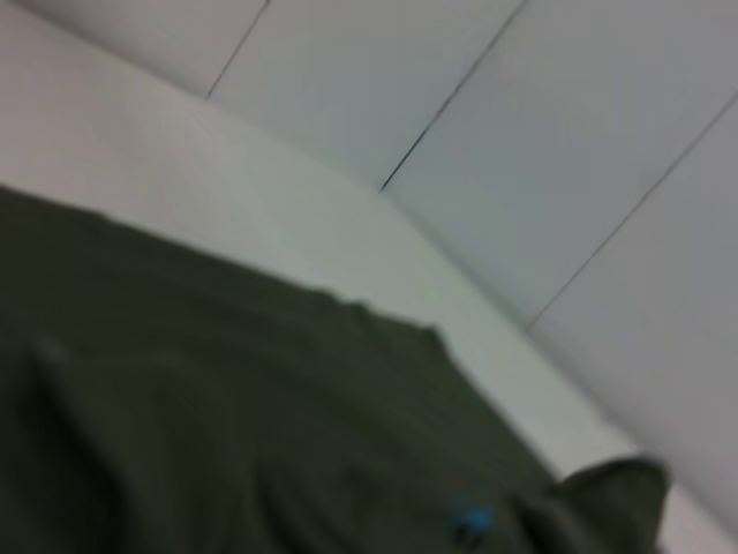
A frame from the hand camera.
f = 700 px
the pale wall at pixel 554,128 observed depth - 110 centimeters
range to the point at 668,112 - 100 centimeters
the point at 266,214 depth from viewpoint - 72 centimeters
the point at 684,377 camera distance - 92 centimeters
